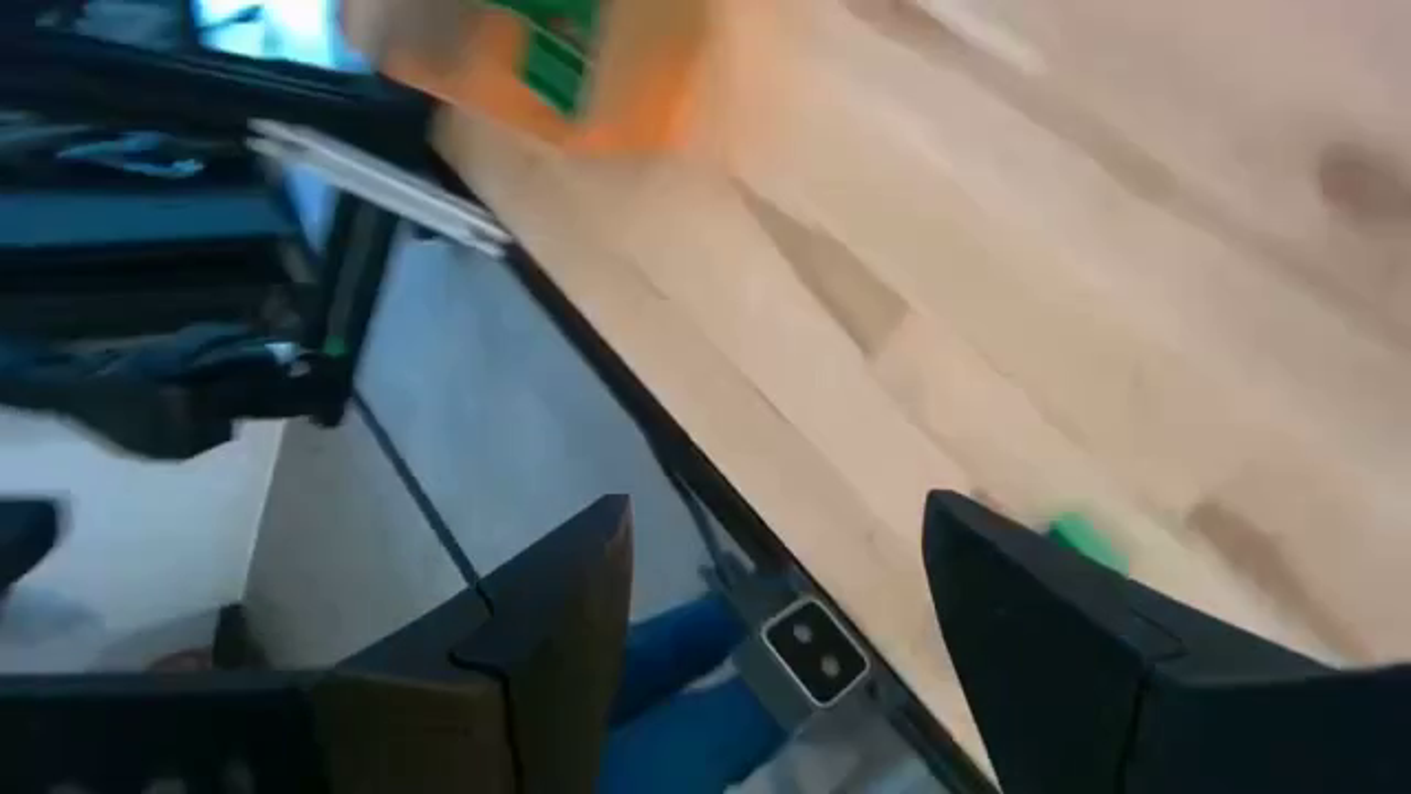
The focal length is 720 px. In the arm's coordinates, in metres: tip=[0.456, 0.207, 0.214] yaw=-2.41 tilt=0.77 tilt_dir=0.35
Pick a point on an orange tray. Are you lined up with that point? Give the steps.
Orange tray: pixel (554, 69)
Going straight down, the gripper lands at: (1122, 406)
Gap right in the image ≈ -0.268 m
Gap up in the image ≈ 0.167 m
Image right, in the arm's axes = (cos(yaw), sin(yaw)) = (cos(-2.41), sin(-2.41)) = (-0.744, -0.668)
Image up, in the arm's axes = (-sin(yaw), cos(yaw)) = (0.668, -0.744)
Move = gap right × image right + gap up × image up = -0.268 × (-0.744, -0.668) + 0.167 × (0.668, -0.744) = (0.311, 0.055) m
Goal = tip + move = (0.456, 0.207) + (0.311, 0.055) = (0.767, 0.262) m
Length of the move = √(0.311² + 0.055²) = 0.316 m
Lined up (within 0.02 m)? 0.316 ≥ 0.02, so no
